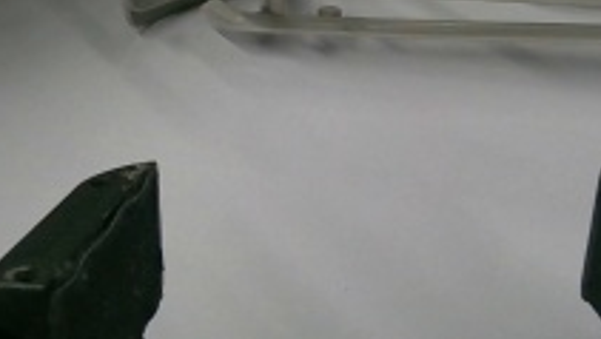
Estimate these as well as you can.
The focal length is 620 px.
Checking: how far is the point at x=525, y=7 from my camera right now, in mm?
The point at x=525, y=7 sits about 284 millimetres away.
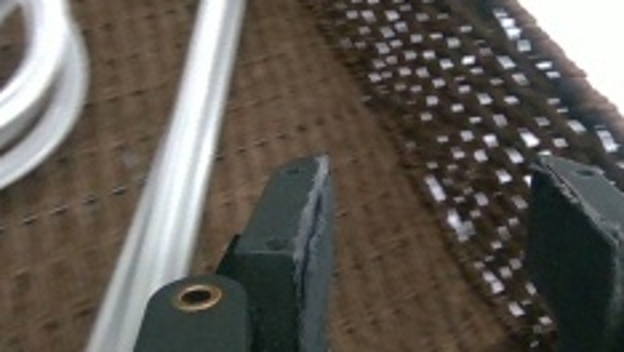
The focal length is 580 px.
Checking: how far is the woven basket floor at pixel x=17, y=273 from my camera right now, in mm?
The woven basket floor at pixel x=17, y=273 sits about 244 millimetres away.
